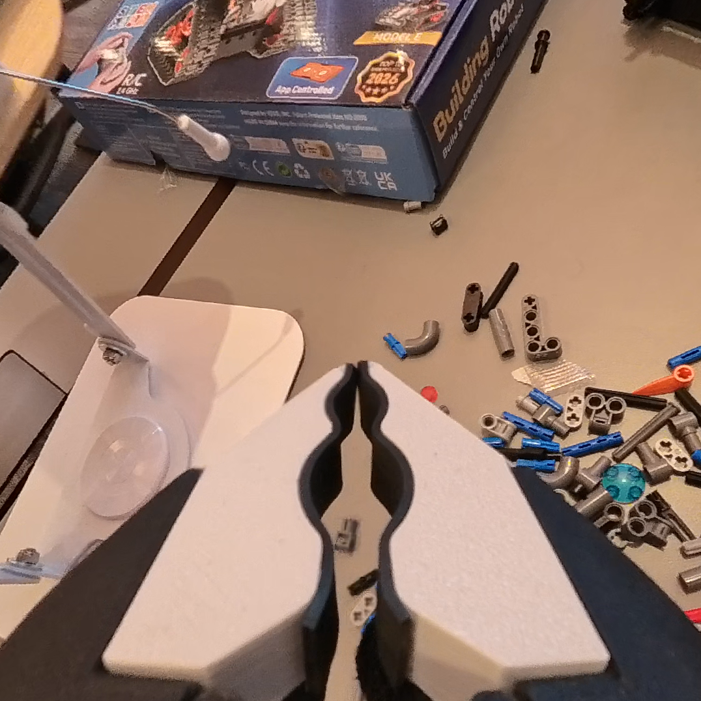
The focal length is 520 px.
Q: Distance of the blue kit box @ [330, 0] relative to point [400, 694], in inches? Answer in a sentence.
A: Point [400, 694] and the blue kit box @ [330, 0] sit about 14.3 in from each other.
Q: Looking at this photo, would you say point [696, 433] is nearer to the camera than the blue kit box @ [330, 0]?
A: Yes
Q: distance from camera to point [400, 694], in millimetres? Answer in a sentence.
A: The camera is separated from point [400, 694] by 192 mm.
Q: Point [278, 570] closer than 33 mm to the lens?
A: No
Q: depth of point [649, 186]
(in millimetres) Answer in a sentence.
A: Point [649, 186] lies at roughly 263 mm from the camera.
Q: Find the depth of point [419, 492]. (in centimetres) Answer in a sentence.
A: The camera is separated from point [419, 492] by 8.7 cm.
